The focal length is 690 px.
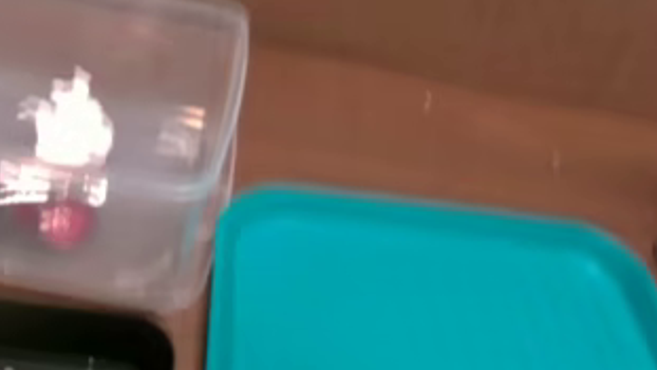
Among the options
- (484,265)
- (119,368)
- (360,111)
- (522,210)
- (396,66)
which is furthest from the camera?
(396,66)

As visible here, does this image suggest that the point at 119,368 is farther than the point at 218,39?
No

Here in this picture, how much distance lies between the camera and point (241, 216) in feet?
1.456

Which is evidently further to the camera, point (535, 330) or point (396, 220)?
point (396, 220)

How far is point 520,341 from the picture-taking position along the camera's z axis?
1.452ft

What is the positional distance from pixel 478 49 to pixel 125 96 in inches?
12.44

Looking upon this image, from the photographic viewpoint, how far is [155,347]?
341 millimetres

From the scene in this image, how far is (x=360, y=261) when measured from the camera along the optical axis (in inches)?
17.96

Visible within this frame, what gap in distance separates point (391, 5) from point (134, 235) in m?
0.337

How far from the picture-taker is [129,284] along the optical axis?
39.0 cm

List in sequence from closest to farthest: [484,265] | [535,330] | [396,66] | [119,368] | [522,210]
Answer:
1. [119,368]
2. [535,330]
3. [484,265]
4. [522,210]
5. [396,66]

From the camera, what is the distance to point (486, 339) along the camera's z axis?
0.437 metres

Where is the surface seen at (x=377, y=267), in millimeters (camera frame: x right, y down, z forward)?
(31, 54, 456)

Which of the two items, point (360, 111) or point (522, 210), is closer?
point (522, 210)

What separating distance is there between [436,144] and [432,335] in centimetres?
19.7

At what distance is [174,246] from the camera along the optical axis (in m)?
0.371

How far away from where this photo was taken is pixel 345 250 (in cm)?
45.9

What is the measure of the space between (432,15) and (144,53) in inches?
10.25

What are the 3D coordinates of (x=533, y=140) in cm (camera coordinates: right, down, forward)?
(17.4, -3.7, 62.0)

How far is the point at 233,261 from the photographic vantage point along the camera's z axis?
42.5 cm

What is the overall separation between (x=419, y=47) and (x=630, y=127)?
0.704 ft

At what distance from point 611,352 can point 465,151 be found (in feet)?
0.647

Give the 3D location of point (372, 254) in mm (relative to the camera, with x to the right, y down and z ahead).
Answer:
(28, 47, 463)
